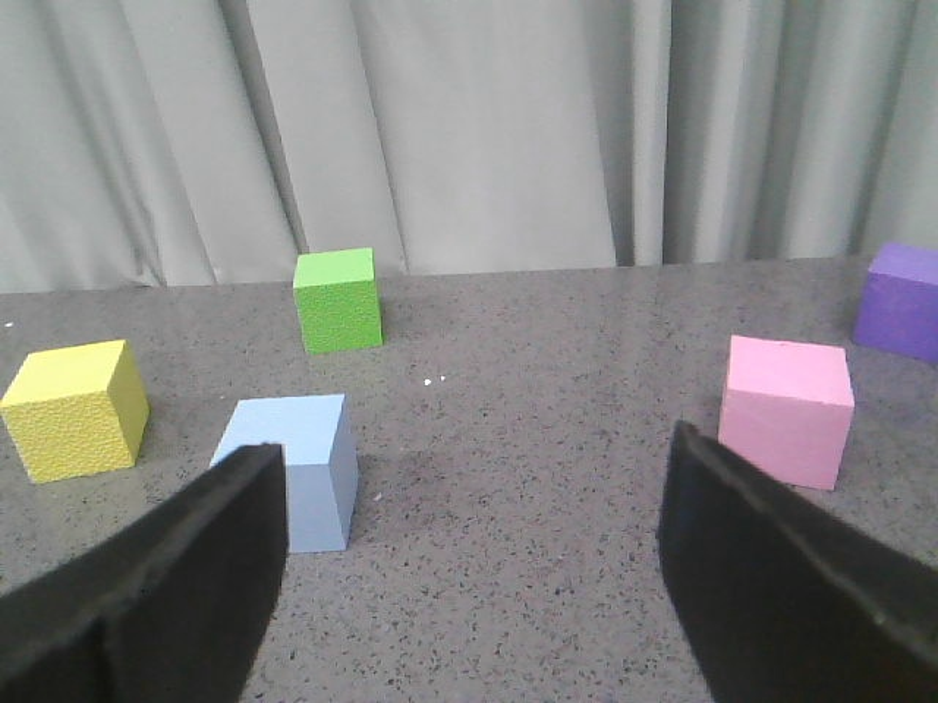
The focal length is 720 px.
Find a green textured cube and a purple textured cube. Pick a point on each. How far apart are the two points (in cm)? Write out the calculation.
Green textured cube: at (333, 281), depth ≈ 54.2 cm
Purple textured cube: at (897, 321), depth ≈ 51.0 cm
Difference in the image plane ≈ 40.5 cm
Depth difference = 54.2 - 51.0 = 3.2 cm
Total distance = sqrt(difference in the image plane^2 + depth difference^2) = sqrt(40.5^2 + 3.2^2) = 40.6 cm
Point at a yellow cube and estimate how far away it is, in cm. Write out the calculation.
Position in the image: (74, 406)
Edge pixels: (64, 349), (85, 474)
Size in the image = sqrt((85 - 64)^2 + (474 - 349)^2) = 127 px
Physical size ≈ 8.3 cm
Distance from the camera = focal length * physical size / size in the image = 720 * 8.3 / 127 = 47.1 cm
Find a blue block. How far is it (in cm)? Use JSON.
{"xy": [311, 428], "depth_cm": 38.2}
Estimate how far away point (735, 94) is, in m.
0.609
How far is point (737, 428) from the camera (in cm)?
40.4
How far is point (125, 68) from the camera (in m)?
0.605
